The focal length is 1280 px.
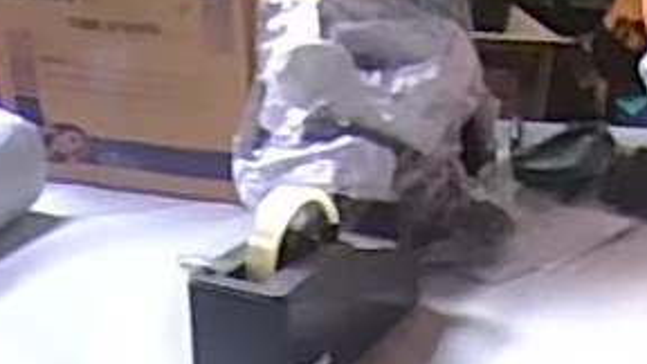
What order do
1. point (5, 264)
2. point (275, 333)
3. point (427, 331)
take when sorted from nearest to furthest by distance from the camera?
point (275, 333)
point (427, 331)
point (5, 264)

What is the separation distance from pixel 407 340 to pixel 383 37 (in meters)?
0.265

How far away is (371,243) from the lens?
90.8 centimetres

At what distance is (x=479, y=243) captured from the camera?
1017mm

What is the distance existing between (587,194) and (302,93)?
286mm

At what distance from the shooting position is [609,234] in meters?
1.062

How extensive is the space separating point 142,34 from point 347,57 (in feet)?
0.700

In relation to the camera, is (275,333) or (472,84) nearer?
(275,333)

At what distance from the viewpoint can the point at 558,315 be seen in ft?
3.053

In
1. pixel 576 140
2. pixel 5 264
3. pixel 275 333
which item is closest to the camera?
pixel 275 333

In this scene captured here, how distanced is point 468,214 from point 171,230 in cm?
25.2

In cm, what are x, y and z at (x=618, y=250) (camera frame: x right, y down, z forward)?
(23.9, 5.5, 102.9)

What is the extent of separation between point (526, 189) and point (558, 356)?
32.9 centimetres

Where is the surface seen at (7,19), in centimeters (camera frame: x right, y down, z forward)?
(-29.0, -14.9, 118.6)

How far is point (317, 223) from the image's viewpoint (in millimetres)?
882

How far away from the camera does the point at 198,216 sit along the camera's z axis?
3.686 ft

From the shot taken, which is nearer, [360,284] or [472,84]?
[360,284]

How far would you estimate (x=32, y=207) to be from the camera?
114.8 cm

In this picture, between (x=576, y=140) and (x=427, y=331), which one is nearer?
(x=427, y=331)

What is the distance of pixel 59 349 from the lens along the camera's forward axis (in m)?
0.878

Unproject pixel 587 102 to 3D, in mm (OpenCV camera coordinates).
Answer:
(479, -144, 2326)

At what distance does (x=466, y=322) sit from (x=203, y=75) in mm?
353

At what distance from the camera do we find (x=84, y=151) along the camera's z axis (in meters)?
1.205
